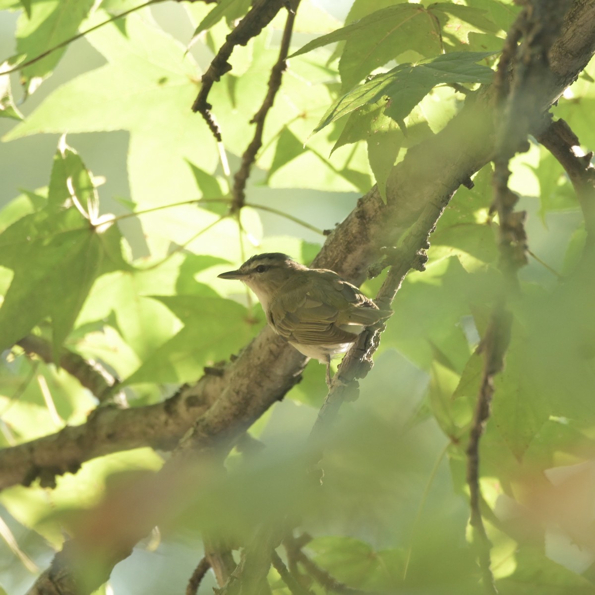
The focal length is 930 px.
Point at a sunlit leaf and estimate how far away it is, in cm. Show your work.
Pixel: (410, 86)
Endpoints: (314, 128), (489, 53)
Size in the image = √((489 - 314)² + (128 - 53)²) = 190 px
Physical size ≈ 9.5 cm
Depth = focal length × physical size / size in the image = 930 × 9.5 / 190 = 46.5 cm
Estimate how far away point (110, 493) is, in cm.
31.5
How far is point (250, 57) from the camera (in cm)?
68.9
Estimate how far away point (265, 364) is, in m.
0.62
